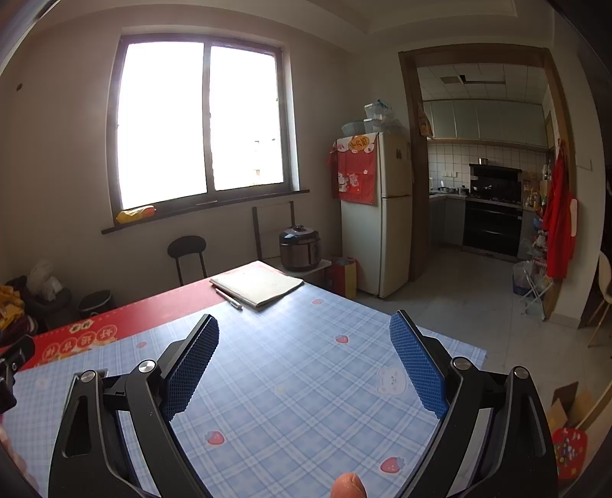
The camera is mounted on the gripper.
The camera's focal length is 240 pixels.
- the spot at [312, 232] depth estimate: 152 centimetres.
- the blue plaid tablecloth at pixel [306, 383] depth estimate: 34 centimetres.
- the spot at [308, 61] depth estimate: 166 centimetres.
